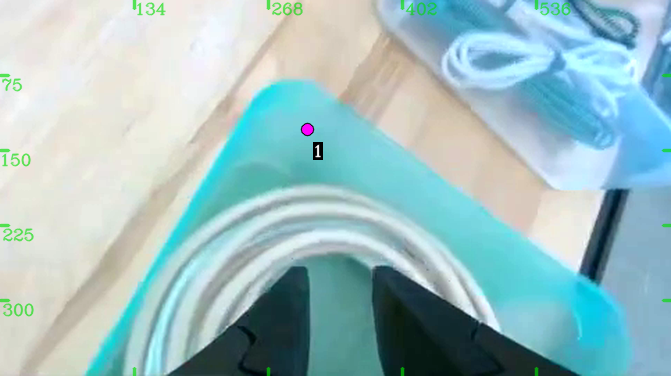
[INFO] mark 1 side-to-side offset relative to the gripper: Left by 0.5 cm.
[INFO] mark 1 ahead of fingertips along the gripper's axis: 13.0 cm.
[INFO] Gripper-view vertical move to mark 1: Up.
